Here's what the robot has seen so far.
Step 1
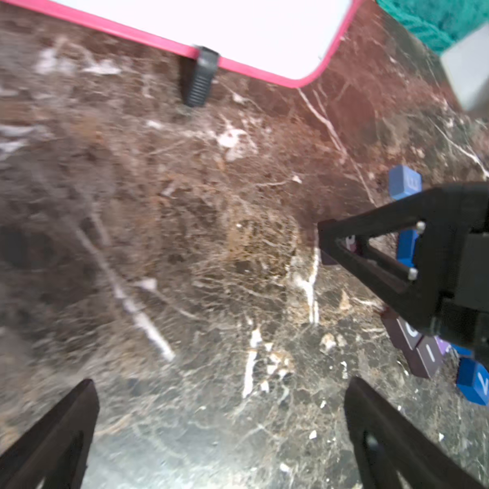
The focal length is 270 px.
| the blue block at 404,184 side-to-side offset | 18.3 cm right. |
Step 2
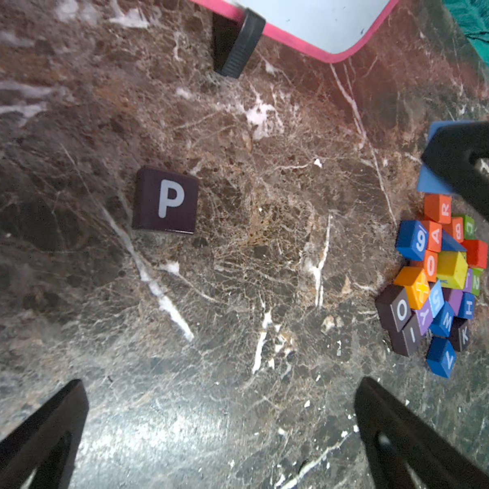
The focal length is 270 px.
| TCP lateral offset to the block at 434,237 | 23.3 cm right. |
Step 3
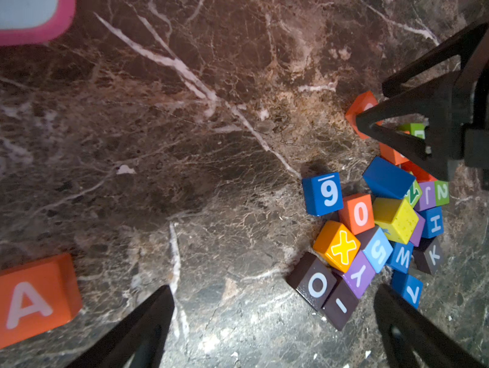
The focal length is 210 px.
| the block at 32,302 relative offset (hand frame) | 11.5 cm left, then 0.6 cm down, then 0.0 cm forward. |
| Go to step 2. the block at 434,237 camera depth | 29.6 cm. |
